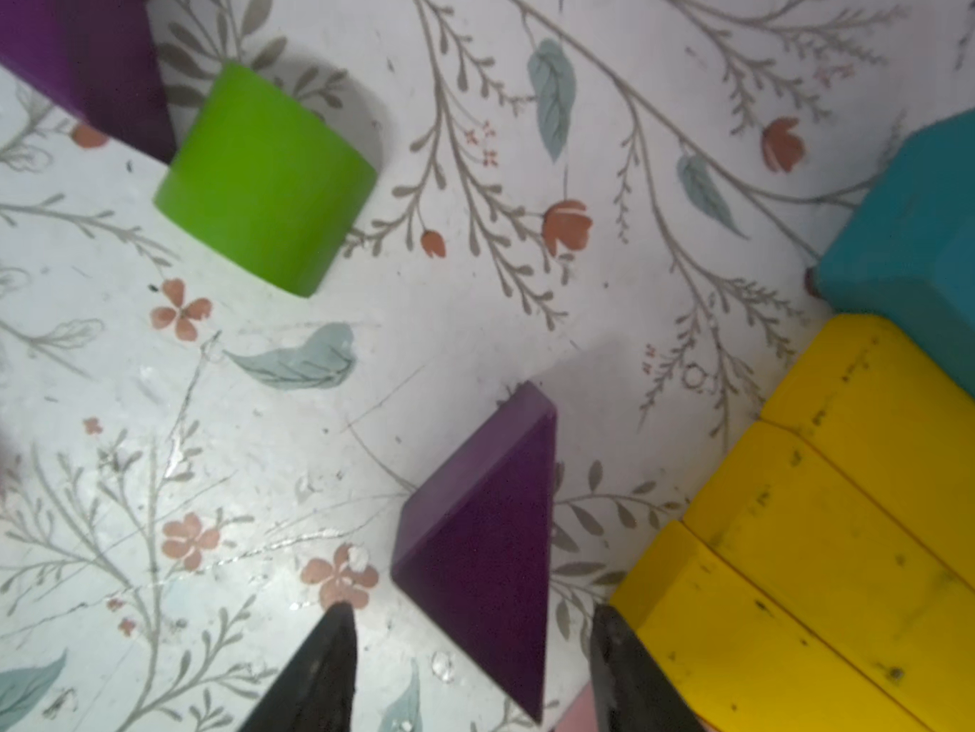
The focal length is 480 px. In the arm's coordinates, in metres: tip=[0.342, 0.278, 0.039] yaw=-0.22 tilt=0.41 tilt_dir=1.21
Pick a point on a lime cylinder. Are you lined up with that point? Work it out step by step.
Lime cylinder: pixel (266, 184)
Going straight down, the gripper lands at: (474, 620)
Gap right in the image ≈ -0.040 m
Gap up in the image ≈ 0.081 m
Image right, in the arm's axes = (cos(yaw), sin(yaw)) = (cos(-0.22), sin(-0.22)) = (0.976, -0.218)
Image up, in the arm's axes = (-sin(yaw), cos(yaw)) = (0.218, 0.976)
Move = gap right * image right + gap up * image up = -0.040 * (0.976, -0.218) + 0.081 * (0.218, 0.976) = (-0.021, 0.088) m
Target = tip + move = (0.342, 0.278) + (-0.021, 0.088) = (0.321, 0.366) m
Length of the move = sqrt((-0.021)^2 + 0.088^2) = 0.090 m
Lined up (within 0.02 m)? 0.090 >= 0.02, so no
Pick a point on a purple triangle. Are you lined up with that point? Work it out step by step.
Purple triangle: pixel (471, 554)
Going straight down, the gripper lands at: (474, 620)
Gap right in the image ≈ -0.001 m
Gap up in the image ≈ 0.014 m
Image right, in the arm's axes = (cos(yaw), sin(yaw)) = (cos(-0.22), sin(-0.22)) = (0.976, -0.218)
Image up, in the arm's axes = (-sin(yaw), cos(yaw)) = (0.218, 0.976)
Move = gap right * image right + gap up * image up = -0.001 * (0.976, -0.218) + 0.014 * (0.218, 0.976) = (0.002, 0.014) m
Target = tip + move = (0.342, 0.278) + (0.002, 0.014) = (0.344, 0.292) m
Length of the move = sqrt(0.002^2 + 0.014^2) = 0.014 m
Lined up (within 0.02 m)? 0.014 < 0.02, so yes
